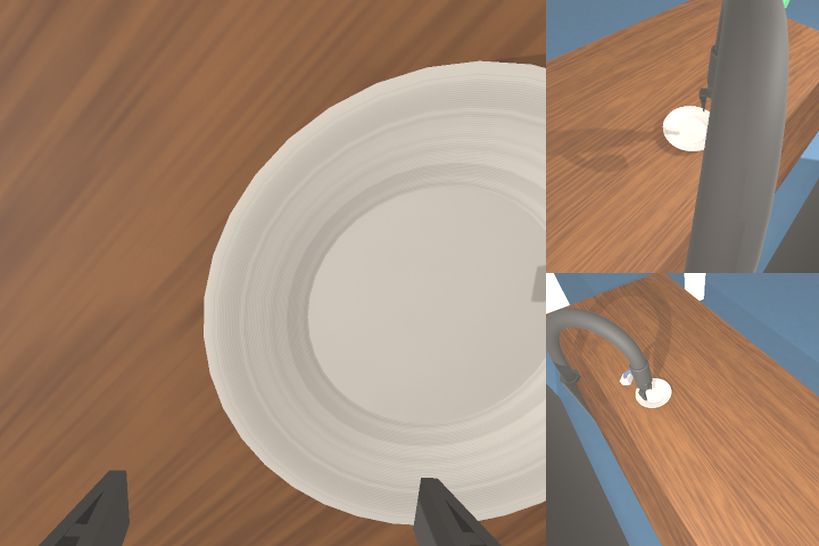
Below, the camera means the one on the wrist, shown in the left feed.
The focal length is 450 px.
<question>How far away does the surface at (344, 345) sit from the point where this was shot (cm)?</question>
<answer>16.3 centimeters</answer>
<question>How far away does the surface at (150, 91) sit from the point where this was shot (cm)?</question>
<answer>14.1 centimeters</answer>
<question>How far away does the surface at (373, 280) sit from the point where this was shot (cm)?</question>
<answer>15.5 centimeters</answer>
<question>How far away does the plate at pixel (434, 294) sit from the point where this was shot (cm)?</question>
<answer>15.6 centimeters</answer>
